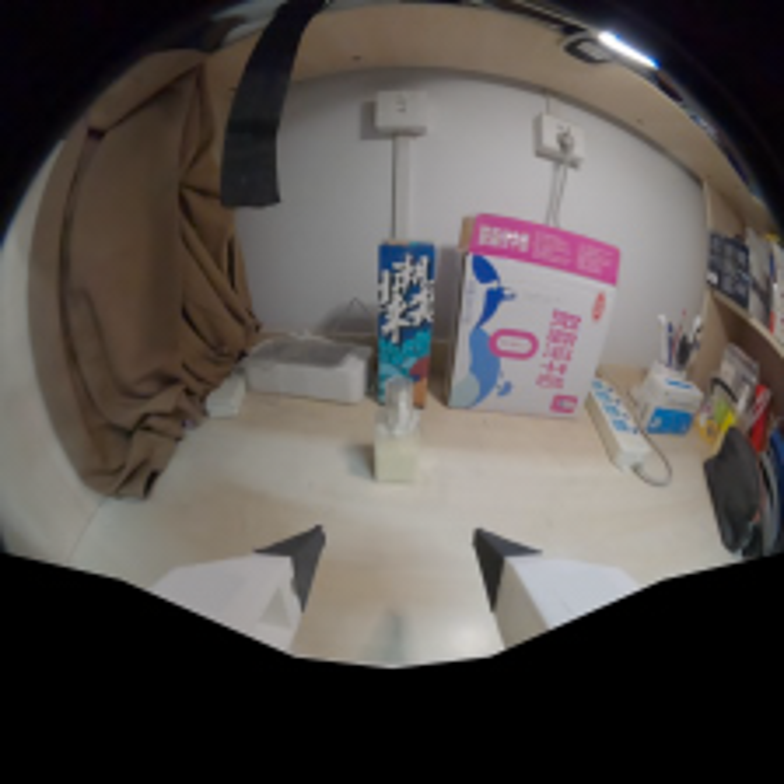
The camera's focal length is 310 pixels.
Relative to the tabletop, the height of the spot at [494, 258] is 22.5 centimeters.
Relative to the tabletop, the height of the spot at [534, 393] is 4.3 centimeters.
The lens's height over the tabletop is 25.7 centimeters.
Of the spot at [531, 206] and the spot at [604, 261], the spot at [604, 261] is lower.
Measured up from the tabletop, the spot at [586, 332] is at 14.9 centimeters.
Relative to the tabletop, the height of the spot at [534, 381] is 6.3 centimeters.
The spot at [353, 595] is 0.0 centimeters above the tabletop.
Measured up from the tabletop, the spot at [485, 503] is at 0.0 centimeters.
